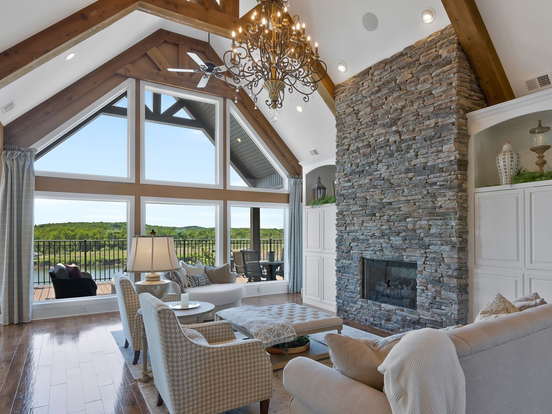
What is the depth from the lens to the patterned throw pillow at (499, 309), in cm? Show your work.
Opposite edges: (474, 321), (518, 309)
Physical size parallel to the image plane ≈ 28.1 cm
Size in the image = √((518 − 474)² + (321 − 309)²) = 46 px
Focal length ≈ 380 px
Depth = focal length × physical size / size in the image = 380 × 28.1 / 46 = 232.1 cm
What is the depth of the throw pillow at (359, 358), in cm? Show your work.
Opposite edges: (325, 335), (404, 335)
Physical size parallel to the image plane ≈ 36.6 cm
Size in the image = 404 − 325 = 79 px
Depth = focal length × physical size / size in the image = 380 × 36.6 / 79 = 176.1 cm
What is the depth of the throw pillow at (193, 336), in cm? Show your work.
Opposite edges: (182, 329), (208, 342)
Physical size parallel to the image plane ≈ 21.1 cm
Size in the image = √((208 − 182)² + (342 − 329)²) = 29 px
Depth = focal length × physical size / size in the image = 380 × 21.1 / 29 = 276.5 cm
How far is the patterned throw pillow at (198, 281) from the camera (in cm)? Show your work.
Opposite edges: (188, 284), (210, 282)
Physical size parallel to the image plane ≈ 35.7 cm
Size in the image = √((210 − 188)² + (284 − 282)²) = 22 px
Depth = focal length × physical size / size in the image = 380 × 35.7 / 22 = 616.6 cm
